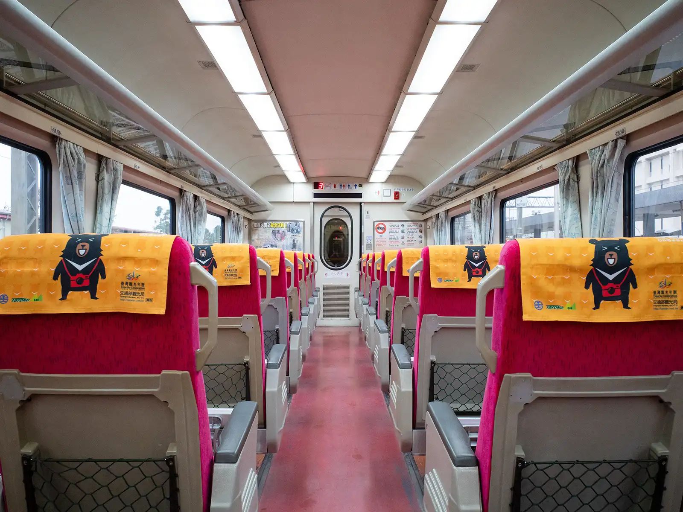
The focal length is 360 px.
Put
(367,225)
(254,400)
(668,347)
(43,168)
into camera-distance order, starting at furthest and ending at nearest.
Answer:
1. (367,225)
2. (43,168)
3. (254,400)
4. (668,347)

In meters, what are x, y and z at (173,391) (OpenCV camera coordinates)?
(-0.47, 0.38, 1.01)

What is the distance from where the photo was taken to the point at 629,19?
7.97 feet

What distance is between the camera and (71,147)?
3424 millimetres

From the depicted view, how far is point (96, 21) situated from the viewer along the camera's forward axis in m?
2.69

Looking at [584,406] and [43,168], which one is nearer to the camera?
[584,406]

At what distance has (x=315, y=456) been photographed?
2549 millimetres

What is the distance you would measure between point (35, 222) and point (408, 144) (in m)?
5.11

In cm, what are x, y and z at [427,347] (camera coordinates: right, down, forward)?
(48, 52, 204)

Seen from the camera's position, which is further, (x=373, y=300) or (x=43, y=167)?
(x=373, y=300)

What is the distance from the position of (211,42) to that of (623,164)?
12.4 feet

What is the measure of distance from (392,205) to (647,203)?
5.94m

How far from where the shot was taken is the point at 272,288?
2.91 m

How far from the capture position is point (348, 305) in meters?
8.51

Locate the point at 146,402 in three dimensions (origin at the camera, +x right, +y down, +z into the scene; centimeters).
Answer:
(-57, 43, 104)

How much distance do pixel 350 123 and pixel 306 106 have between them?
36.4 inches

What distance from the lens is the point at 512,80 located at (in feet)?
11.8

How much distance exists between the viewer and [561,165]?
3.93 metres

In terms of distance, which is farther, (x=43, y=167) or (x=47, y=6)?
(x=43, y=167)

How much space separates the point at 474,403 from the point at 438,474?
0.94 m

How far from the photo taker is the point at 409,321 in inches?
117

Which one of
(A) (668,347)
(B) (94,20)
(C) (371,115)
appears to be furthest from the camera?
(C) (371,115)

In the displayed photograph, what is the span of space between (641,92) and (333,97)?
3.10 meters
